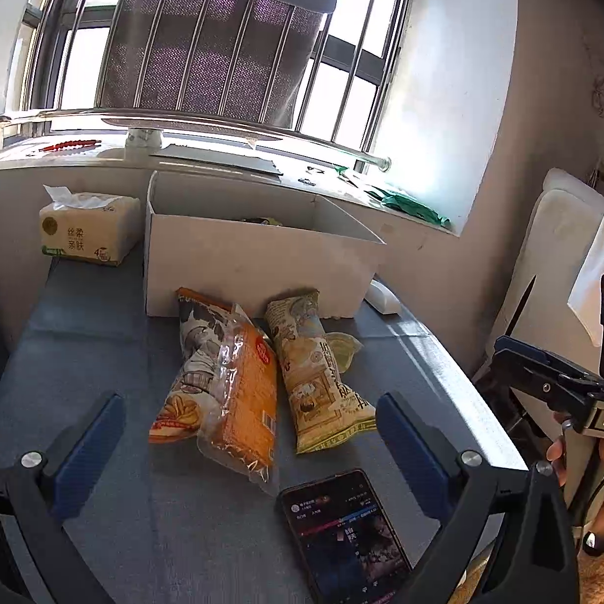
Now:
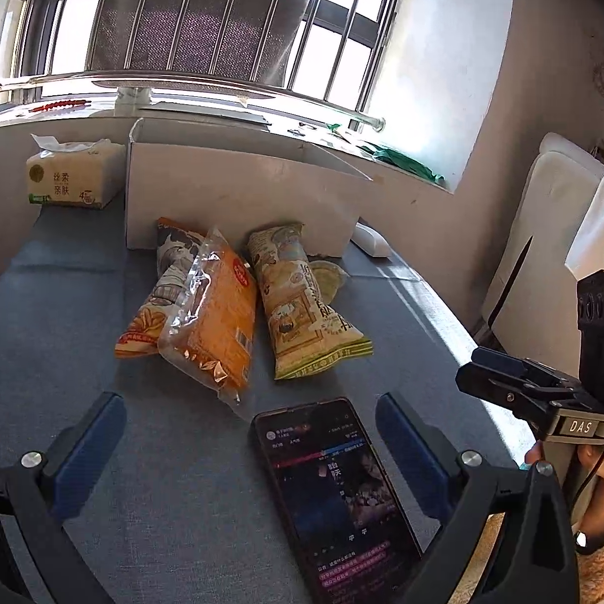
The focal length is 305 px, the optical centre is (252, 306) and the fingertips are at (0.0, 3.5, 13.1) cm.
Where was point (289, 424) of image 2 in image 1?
[311, 497]
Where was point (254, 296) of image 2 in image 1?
[275, 371]
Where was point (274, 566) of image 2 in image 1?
out of view
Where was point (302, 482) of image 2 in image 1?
[323, 547]
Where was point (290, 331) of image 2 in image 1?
[311, 411]
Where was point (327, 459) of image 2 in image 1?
[344, 525]
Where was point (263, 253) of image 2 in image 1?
[283, 327]
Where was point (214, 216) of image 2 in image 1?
[233, 286]
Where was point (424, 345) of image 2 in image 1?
[431, 403]
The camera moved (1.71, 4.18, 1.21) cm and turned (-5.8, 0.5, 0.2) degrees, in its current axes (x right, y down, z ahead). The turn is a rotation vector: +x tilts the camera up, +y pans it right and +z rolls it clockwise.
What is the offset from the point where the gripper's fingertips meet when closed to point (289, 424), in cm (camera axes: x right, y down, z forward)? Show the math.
In image 1: (311, 497)
Lens distortion: too large to triangulate
Depth ≈ 18.7 cm
Right of the camera ≈ 2.4 cm
Down from the camera ≈ 7.7 cm
Offset = (right, down, depth) − fingertips = (2.4, 7.7, 18.7) − (0.0, 3.5, 13.1) = (2.4, 4.2, 5.6) cm
Between the fingers? no
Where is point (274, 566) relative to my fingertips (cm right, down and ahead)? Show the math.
In image 1: out of view, so can't triangulate
Depth ≈ 12.2 cm
Right of the camera ≈ 1.2 cm
Down from the camera ≈ 14.4 cm
Offset = (right, down, depth) − fingertips = (1.2, 14.4, 12.2) − (0.0, 3.5, 13.1) = (1.2, 10.9, -0.9) cm
Between the fingers? no
